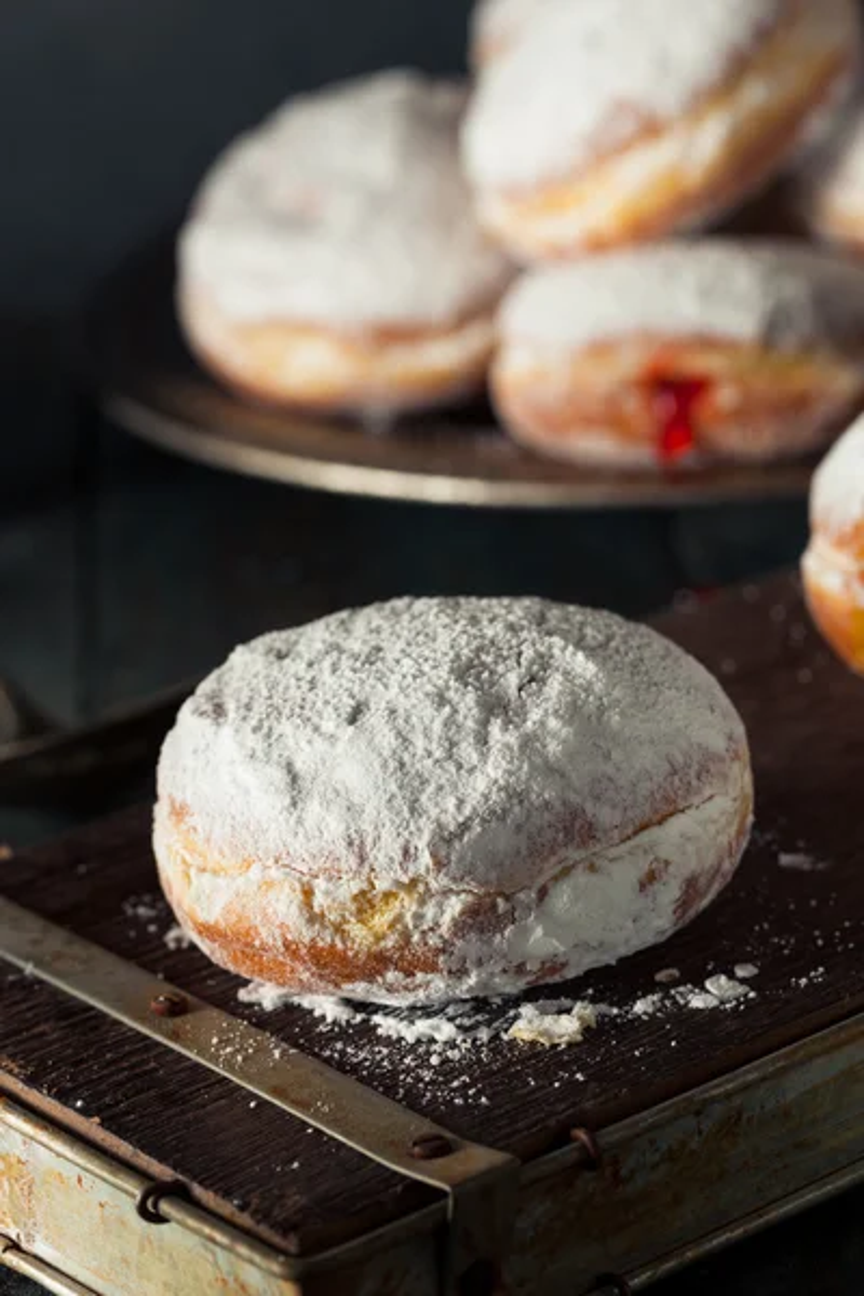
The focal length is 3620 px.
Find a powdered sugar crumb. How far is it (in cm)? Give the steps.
Pixel: (554, 1022)
Edges: (508, 1031), (595, 1018)
Size in the image = √((595 - 508)² + (1031 - 1018)²) = 88 px
Physical size ≈ 1.3 cm
Depth = focal length · physical size / size in the image = 3620 · 1.3 / 88 = 53.5 cm
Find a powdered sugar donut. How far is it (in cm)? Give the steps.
Pixel: (448, 798)
Edges: (154, 837), (746, 767)
Size in the image = √((746 - 154)² + (837 - 767)²) = 596 px
Physical size ≈ 8.8 cm
Depth = focal length · physical size / size in the image = 3620 · 8.8 / 596 = 53.4 cm
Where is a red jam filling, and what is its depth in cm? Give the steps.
Pixel: (675, 415)
Edges: (672, 463), (679, 379)
Size in the image = √((679 - 672)² + (463 - 379)²) = 84 px
Physical size ≈ 1.9 cm
Depth = focal length · physical size / size in the image = 3620 · 1.9 / 84 = 81.9 cm
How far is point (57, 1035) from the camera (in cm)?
53.9
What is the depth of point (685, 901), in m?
0.545
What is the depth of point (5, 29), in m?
1.051
